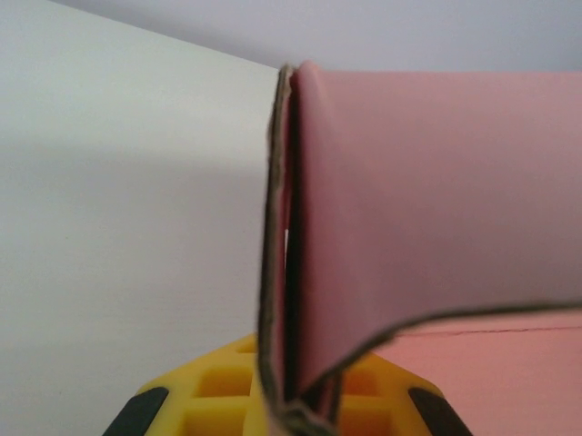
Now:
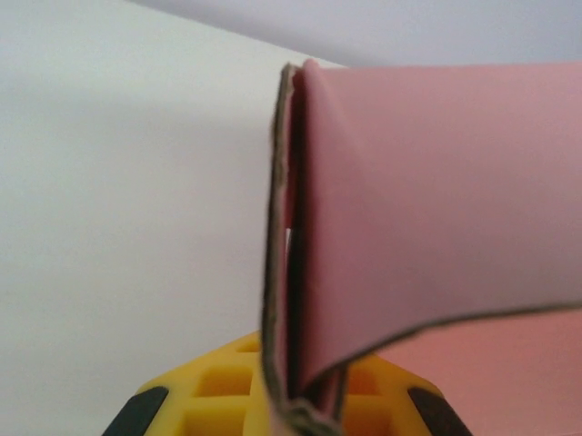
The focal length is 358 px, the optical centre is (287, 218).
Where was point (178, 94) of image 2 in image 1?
[114, 100]
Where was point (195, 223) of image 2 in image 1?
[149, 237]
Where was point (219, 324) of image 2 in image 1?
[190, 347]
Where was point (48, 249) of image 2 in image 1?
out of view
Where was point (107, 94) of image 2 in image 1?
[28, 100]
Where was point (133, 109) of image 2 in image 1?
[62, 116]
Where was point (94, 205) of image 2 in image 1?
[21, 225]
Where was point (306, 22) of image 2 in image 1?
[243, 31]
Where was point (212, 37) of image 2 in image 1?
[146, 44]
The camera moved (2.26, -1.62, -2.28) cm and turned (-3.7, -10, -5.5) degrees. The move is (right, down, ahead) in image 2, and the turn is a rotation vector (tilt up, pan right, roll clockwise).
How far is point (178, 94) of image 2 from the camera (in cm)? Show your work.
In image 1: (114, 100)
Lens distortion: small
Corrected for the turn = (114, 100) rotated by (3.7, 10, 5.5) degrees = (195, 69)
Disparity in y = 69 - 94 = -25 px
Pixels from centre = 69 - 218 = -149 px
Depth = (focal length * move down - pixels from centre * move ahead) / disparity = (358 * (-1.62) - (-149) * (-2.28)) / (-25) = (-579.96 - 339.72) / (-25) = -919.68 / (-25) = 36.8 cm
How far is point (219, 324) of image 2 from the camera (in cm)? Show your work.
In image 1: (190, 347)
Lens distortion: small
Corrected for the turn = (190, 347) rotated by (3.7, 10, 5.5) degrees = (246, 311)
Disparity in x = 246 - 219 = 27 px
Pixels from centre = 246 - 287 = -41 px
Depth = (focal length * move right - pixels from centre * move ahead) / disparity = (358 * 2.26 - (-41) * (-2.28)) / 27 = (809.08 - 93.48) / 27 = 715.6 / 27 = 26.5 cm
